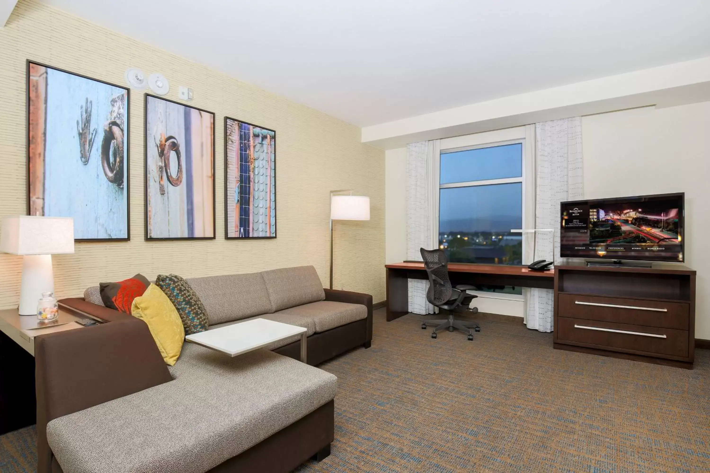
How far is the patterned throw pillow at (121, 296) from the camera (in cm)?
228.5
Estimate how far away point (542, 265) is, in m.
4.176
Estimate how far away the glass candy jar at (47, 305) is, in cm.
193.1
